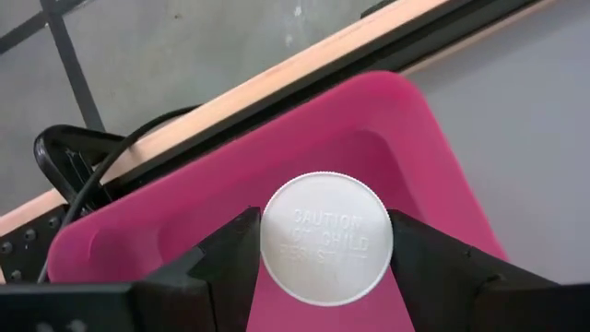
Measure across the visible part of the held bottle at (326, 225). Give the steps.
Real size ≈ 4.3 cm
Opposite edges: (326, 171), (326, 306)
Size in pixels = 306 - 171 = 135 px
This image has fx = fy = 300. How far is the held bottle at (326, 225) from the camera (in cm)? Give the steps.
Distance = focal length * real size / size in pixels = 300 * 4.3 / 135 = 9.6 cm
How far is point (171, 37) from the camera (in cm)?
93.0
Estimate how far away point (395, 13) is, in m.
0.173
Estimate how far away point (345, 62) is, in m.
0.180
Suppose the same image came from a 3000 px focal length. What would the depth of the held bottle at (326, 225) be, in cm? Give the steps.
Distance = focal length * real size / size in pixels = 3000 * 4.3 / 135 = 95.6 cm
